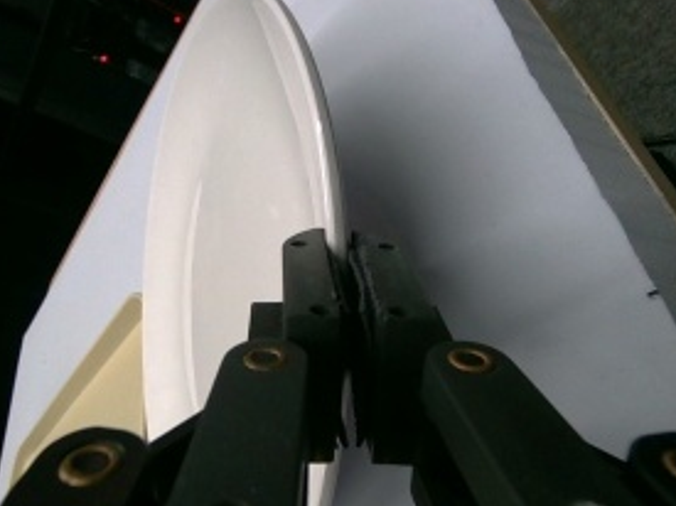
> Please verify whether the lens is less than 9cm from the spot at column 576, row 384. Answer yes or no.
No.
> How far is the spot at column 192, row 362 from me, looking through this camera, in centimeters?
Approx. 24.1cm.
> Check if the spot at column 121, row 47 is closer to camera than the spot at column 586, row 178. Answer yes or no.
No.
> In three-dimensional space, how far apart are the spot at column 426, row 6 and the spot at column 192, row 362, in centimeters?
Approx. 17.4cm.
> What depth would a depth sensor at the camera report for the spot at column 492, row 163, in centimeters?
Approx. 14.0cm.
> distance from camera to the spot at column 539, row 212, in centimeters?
Approx. 12.5cm.
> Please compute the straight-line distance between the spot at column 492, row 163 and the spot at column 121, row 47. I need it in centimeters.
Approx. 184.5cm.
